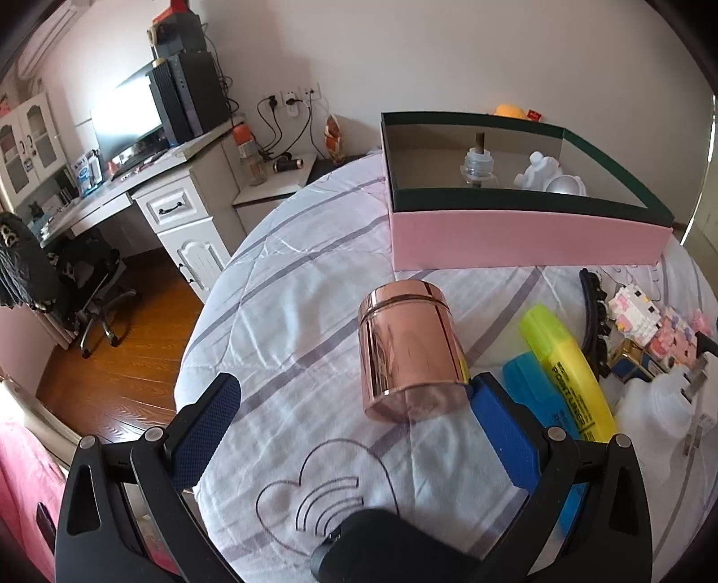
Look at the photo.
Is the width of the rose-gold canister seen at (408, 350) above 5.7 cm?
A. Yes
B. No
B
Looking at this photo, is the desk seen at (148, 197) or the pink box seen at (525, 233) farther from where the picture was taken?
A. the desk
B. the pink box
A
Estimate depth: the small bottle seen at (478, 168).
A. 17.3 cm
B. 8.9 cm
C. 33.7 cm
D. 4.6 cm
A
